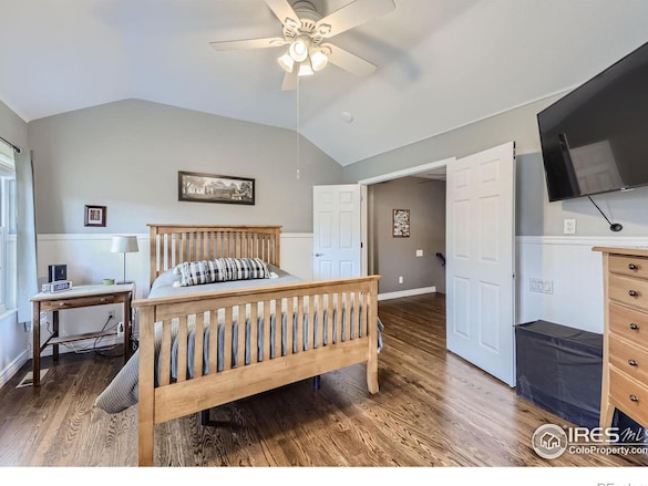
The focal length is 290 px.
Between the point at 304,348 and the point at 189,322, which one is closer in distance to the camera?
the point at 189,322

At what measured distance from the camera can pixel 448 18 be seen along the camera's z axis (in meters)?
2.09

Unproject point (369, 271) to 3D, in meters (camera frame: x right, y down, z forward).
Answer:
(0.76, 0.49, 4.93)

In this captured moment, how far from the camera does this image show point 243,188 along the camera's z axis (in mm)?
3906

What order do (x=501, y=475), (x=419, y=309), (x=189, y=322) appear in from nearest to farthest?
1. (x=501, y=475)
2. (x=189, y=322)
3. (x=419, y=309)

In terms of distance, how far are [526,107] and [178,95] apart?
350 centimetres

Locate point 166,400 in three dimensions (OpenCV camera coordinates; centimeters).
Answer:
(-81, 81, 145)

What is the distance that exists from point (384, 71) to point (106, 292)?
3.29 meters

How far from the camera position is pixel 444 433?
179 cm

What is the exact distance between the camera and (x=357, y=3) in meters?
1.53

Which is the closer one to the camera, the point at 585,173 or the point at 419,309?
the point at 585,173

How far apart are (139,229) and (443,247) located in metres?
5.34

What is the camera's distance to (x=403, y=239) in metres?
5.54

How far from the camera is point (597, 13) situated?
1836 millimetres

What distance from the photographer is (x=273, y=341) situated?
5.92ft

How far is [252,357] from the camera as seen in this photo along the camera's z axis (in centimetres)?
172

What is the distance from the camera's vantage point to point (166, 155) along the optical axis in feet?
11.3

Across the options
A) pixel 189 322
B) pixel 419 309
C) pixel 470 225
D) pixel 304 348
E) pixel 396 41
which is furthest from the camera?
pixel 419 309

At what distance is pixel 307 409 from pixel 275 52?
290 cm

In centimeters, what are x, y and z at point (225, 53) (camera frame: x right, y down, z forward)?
(-87, -165, 248)

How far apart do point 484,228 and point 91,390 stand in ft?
11.7

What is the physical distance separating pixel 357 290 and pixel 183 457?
4.76ft
